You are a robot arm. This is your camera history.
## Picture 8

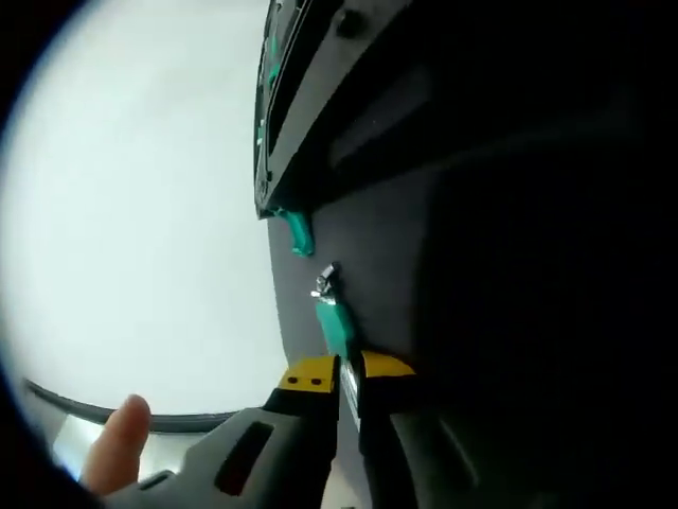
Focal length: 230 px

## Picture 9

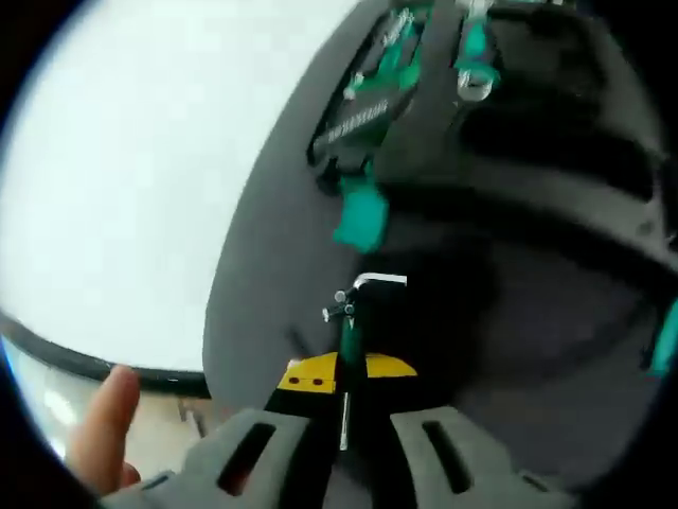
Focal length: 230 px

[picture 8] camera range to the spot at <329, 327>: 0.128m.
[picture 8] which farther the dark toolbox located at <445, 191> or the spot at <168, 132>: The spot at <168, 132>.
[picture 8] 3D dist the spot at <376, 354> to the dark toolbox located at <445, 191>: 0.084m.
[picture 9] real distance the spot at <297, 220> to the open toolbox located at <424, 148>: 0.149m.
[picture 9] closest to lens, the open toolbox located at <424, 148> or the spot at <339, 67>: The open toolbox located at <424, 148>.
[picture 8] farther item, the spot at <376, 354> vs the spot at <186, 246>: The spot at <186, 246>.
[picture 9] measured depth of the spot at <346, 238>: 0.158m.
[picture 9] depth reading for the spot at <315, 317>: 0.166m.
